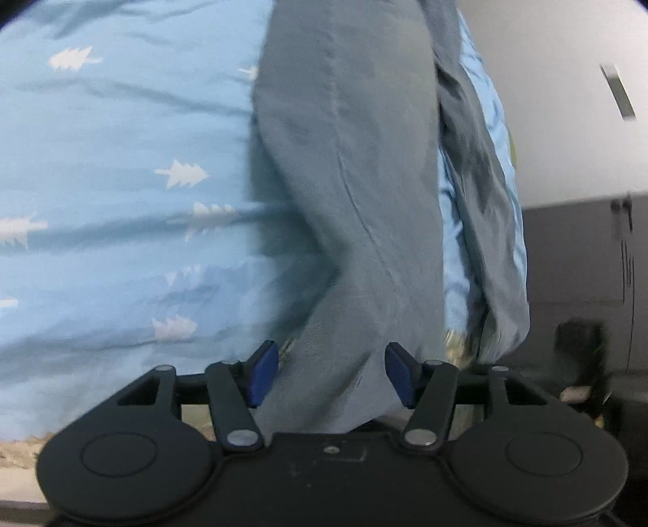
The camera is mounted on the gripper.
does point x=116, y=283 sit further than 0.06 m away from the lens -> yes
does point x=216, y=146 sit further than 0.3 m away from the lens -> no
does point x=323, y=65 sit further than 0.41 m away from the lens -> no
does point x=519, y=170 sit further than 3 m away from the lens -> no
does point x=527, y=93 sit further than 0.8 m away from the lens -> yes
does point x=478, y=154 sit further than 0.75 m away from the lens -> no
